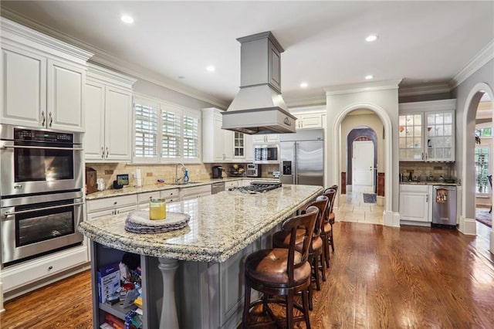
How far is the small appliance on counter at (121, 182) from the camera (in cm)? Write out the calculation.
Edges: (112, 182), (129, 182)
Real size: about 24.3 cm
Apparent size = 129 - 112 = 17 px
Focal length: about 250 px
Distance from the camera = focal length * real size / apparent size = 250 * 24.3 / 17 = 357.4 cm
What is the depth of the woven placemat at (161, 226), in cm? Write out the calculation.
Edges: (124, 221), (189, 221)
Real size: about 35.2 cm
Apparent size = 189 - 124 = 65 px
Distance from the camera = focal length * real size / apparent size = 250 * 35.2 / 65 = 135.4 cm
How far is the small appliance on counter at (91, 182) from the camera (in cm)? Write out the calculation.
Edges: (90, 167), (91, 193)
Real size: about 34.6 cm
Apparent size = sqrt((91 - 90)^2 + (193 - 167)^2) = 26 px
Distance from the camera = focal length * real size / apparent size = 250 * 34.6 / 26 = 332.7 cm
